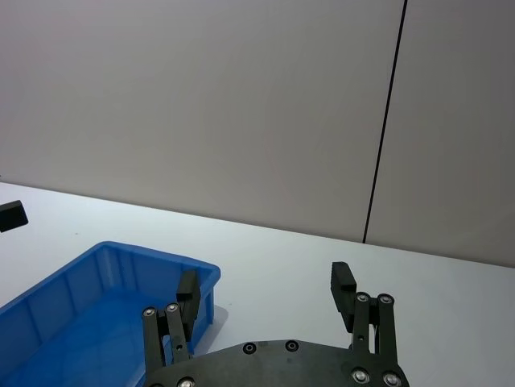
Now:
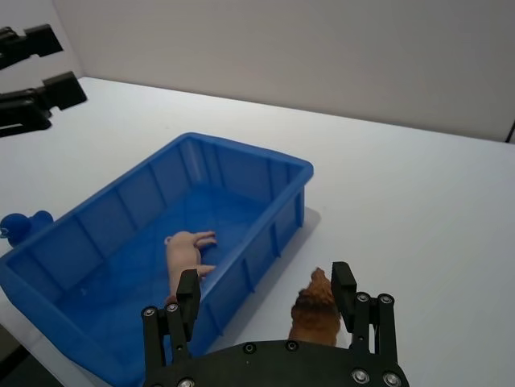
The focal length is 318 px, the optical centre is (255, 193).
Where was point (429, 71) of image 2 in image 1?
[305, 191]
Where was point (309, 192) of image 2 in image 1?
[218, 293]
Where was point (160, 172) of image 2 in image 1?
[74, 280]
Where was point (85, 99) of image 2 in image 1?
[27, 222]
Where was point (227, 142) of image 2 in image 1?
[143, 249]
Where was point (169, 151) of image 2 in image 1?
[85, 259]
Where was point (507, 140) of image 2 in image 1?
[363, 241]
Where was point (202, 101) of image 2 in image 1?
[114, 207]
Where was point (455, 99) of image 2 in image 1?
[325, 211]
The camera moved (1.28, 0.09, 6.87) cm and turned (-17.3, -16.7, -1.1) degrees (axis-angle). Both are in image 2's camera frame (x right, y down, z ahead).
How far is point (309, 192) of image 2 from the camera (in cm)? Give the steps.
Same point in image 1: (218, 293)
Lens distortion: small
Without the rotation = (218, 293) rotated by (17.3, 16.7, 1.1) degrees = (311, 194)
Disparity in x = 311 - 309 = 2 px, too small to triangulate
Depth ~ 38.9 cm
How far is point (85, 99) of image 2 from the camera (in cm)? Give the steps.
Same point in image 1: (27, 222)
Lens distortion: small
Without the rotation = (27, 222) rotated by (17.3, 16.7, 1.1) degrees = (144, 124)
Disparity in x = 144 - 85 = 59 px
Pixels from centre = 144 - 255 = -111 px
Depth = (focal length * move right - pixels from centre * move ahead) / disparity = (318 * 1.28 - (-111) * 6.87) / 59 = (407.04 - (-762.57)) / 59 = 1169.61 / 59 = 19.8 cm
